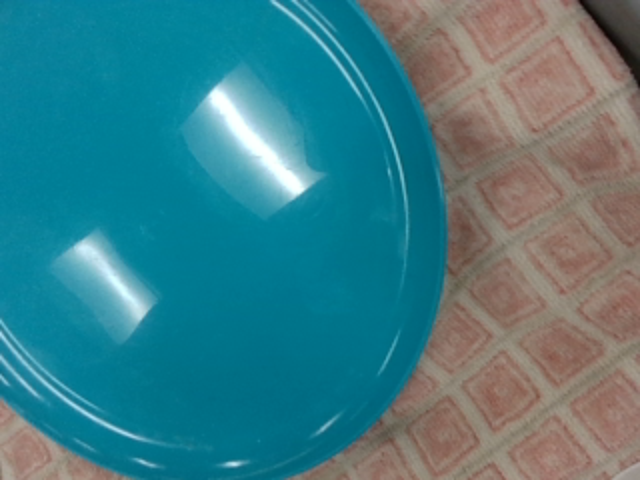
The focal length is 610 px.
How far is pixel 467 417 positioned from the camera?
0.186 m

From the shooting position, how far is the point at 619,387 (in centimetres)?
17.2

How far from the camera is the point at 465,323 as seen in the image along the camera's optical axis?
184mm

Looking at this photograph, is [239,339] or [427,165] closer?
[427,165]

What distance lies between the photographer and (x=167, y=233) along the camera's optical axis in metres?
0.189

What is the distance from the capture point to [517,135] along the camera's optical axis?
16.2 cm

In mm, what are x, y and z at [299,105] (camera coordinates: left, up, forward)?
(9, 38, 171)

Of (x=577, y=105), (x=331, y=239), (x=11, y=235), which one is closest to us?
(x=577, y=105)

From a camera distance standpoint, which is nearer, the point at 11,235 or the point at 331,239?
the point at 331,239

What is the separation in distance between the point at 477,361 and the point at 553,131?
0.234ft

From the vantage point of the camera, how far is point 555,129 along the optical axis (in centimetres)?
15.8

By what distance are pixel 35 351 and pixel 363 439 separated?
0.375ft

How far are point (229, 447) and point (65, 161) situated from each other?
0.342 ft

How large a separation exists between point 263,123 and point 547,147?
7.8 centimetres

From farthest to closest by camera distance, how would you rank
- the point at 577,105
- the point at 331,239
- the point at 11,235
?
1. the point at 11,235
2. the point at 331,239
3. the point at 577,105

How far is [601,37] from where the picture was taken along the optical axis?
149 millimetres

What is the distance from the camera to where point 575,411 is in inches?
6.91

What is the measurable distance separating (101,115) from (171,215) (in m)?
0.036

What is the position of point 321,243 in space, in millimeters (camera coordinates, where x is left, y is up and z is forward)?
(3, -1, 178)

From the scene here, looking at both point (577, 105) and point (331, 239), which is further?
point (331, 239)

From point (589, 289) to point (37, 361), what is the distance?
17.7cm

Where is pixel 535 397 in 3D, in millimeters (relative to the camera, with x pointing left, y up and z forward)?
(-60, -46, 179)

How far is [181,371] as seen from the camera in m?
0.198
